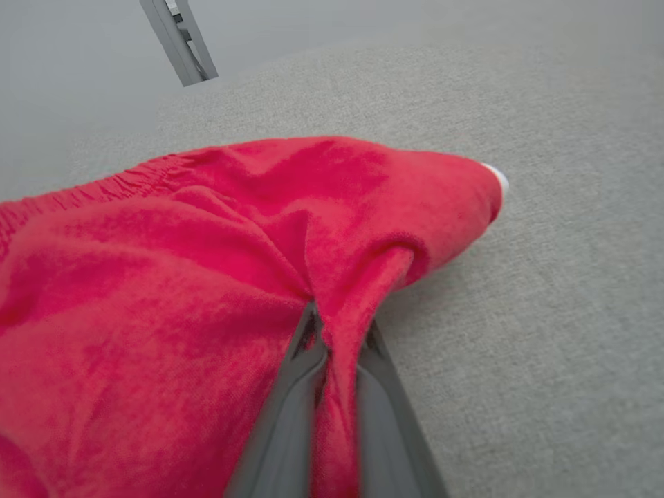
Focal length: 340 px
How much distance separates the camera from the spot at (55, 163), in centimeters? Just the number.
27.2
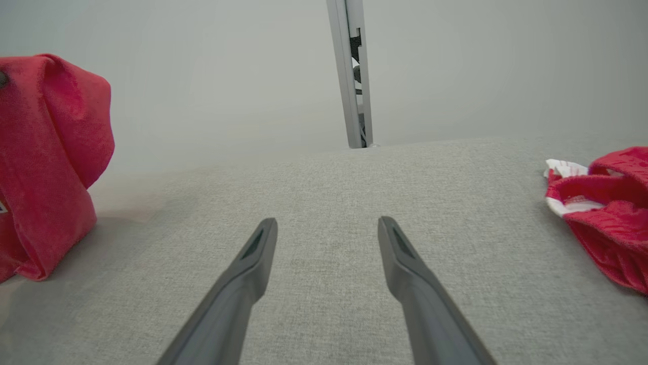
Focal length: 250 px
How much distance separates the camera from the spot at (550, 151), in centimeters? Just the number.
27.8
